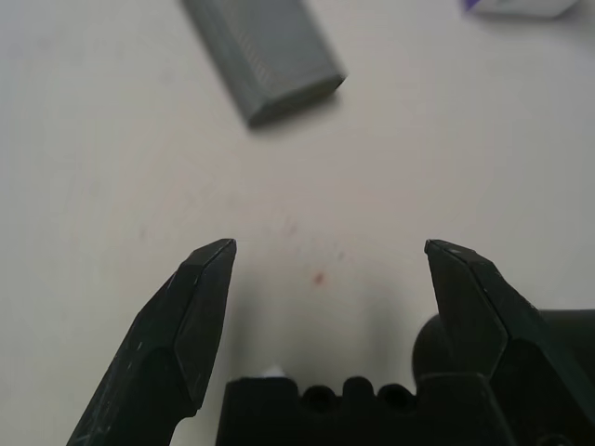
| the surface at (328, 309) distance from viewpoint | 0.193 m |
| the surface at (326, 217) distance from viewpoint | 0.202 m |
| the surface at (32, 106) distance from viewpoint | 0.161 m |
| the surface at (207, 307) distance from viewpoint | 0.098 m |
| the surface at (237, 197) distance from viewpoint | 0.187 m |
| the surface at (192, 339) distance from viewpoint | 0.085 m |
